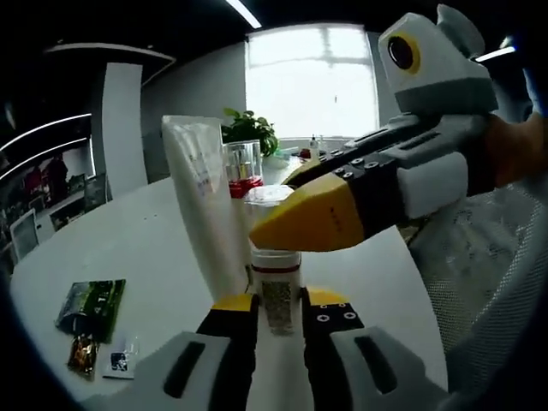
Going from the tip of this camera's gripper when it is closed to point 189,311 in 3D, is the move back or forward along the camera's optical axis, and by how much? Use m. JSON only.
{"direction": "forward", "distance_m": 0.039}

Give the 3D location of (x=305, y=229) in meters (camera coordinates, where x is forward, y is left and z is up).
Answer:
(0.068, -0.010, -0.009)

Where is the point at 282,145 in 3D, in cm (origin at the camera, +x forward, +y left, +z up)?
(233.6, -5.7, 80.9)

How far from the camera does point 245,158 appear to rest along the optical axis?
0.16m

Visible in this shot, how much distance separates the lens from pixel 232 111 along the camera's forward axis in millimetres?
913

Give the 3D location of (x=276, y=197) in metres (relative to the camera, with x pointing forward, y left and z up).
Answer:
(0.087, 0.001, 0.004)

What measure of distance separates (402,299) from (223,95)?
2.89 m

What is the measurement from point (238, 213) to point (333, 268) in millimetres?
155

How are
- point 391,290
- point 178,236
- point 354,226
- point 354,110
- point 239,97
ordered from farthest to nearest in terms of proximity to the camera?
point 239,97
point 354,110
point 178,236
point 391,290
point 354,226

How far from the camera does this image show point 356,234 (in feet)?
0.21

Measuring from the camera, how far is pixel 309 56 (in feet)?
5.96

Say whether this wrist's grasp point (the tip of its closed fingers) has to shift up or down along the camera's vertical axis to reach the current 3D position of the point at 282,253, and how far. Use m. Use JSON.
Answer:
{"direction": "up", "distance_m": 0.026}

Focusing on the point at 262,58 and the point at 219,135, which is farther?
the point at 262,58

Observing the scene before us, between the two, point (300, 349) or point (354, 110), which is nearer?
point (300, 349)

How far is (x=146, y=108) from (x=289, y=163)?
12.055 ft

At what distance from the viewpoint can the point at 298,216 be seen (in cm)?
6.7

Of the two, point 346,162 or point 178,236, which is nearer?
point 346,162

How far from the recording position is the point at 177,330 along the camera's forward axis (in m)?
0.14

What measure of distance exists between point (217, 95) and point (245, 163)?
282.0 centimetres

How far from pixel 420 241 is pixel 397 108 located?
2.38 m

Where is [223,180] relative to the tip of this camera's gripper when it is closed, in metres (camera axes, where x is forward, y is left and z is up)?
(0.006, 0.038, 0.069)

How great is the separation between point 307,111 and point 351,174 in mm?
2426

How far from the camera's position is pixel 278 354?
0.12 metres

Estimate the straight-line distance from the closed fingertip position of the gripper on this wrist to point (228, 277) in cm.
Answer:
3.8

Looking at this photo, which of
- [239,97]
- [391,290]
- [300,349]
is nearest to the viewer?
[300,349]

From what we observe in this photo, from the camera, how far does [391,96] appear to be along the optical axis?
5.505ft

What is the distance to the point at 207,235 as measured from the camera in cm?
11.4
